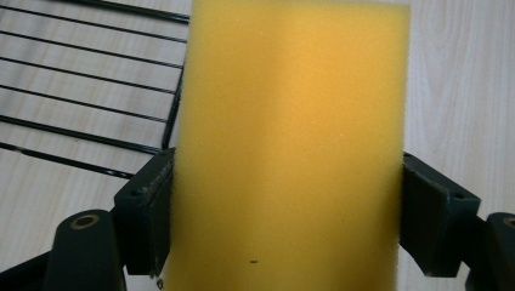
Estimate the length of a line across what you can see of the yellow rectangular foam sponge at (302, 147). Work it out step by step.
True size ≈ 6.7 cm
Edge pixels: (179, 141), (401, 153)
Size in pixels = √((401 - 179)² + (153 - 141)²) = 222 px
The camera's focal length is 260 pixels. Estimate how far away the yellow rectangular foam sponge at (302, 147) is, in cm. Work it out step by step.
Depth = focal length × true size / size in pixels = 260 × 6.7 / 222 = 7.8 cm
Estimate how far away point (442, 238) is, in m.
0.07
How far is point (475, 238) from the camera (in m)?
0.07
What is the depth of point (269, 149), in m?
0.07
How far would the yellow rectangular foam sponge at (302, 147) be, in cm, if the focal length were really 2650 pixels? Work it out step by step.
Depth = focal length × true size / size in pixels = 2650 × 6.7 / 222 = 80.0 cm
